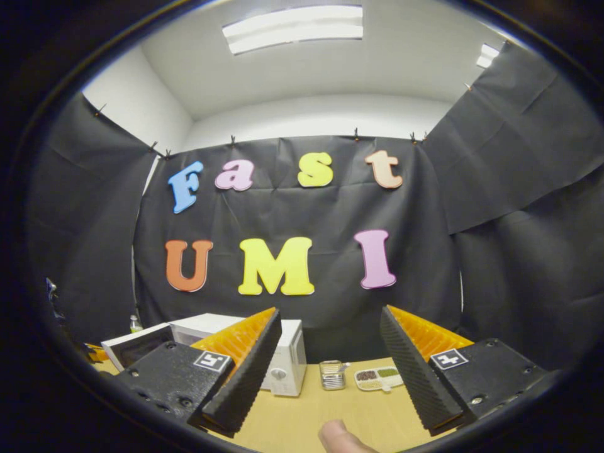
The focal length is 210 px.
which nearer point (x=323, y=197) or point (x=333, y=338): point (x=333, y=338)
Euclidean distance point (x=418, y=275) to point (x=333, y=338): 542 millimetres
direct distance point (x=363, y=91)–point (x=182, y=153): 1994 millimetres
